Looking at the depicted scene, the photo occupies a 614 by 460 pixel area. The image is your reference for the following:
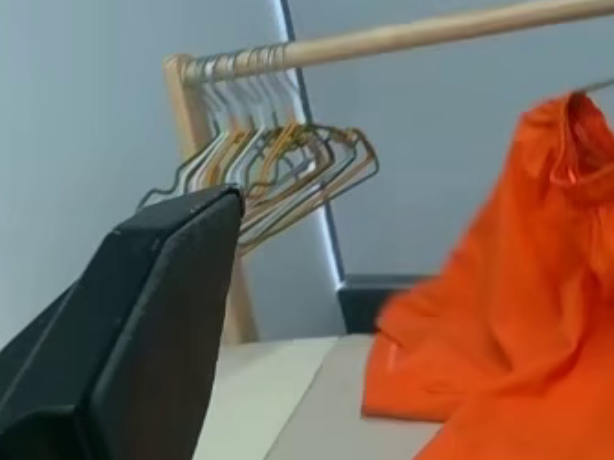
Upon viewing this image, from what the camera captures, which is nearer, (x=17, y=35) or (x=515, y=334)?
(x=515, y=334)

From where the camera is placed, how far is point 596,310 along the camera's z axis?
540 millimetres

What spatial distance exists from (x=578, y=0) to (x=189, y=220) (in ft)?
1.718

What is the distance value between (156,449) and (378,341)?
0.612 metres

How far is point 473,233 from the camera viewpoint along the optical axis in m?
0.630

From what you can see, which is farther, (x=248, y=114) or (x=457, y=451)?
(x=248, y=114)

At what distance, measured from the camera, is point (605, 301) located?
0.534 metres

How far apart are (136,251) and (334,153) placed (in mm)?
748

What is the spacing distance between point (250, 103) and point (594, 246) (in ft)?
1.272

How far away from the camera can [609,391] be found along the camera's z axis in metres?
0.504

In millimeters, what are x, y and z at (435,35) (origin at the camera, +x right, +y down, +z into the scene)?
(119, -181, 652)

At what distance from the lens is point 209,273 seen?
9.3cm

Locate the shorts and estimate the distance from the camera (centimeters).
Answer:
[613,283], 51.5 centimeters

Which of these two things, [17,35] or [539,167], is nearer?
[539,167]

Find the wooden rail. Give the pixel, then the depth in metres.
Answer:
(558, 13), 0.540 metres

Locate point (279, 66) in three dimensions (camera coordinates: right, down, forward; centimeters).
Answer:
(-2.5, -16.3, 72.3)

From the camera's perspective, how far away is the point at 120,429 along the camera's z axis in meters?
0.071

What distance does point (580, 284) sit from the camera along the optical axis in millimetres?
541

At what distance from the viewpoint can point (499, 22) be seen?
1.968 feet
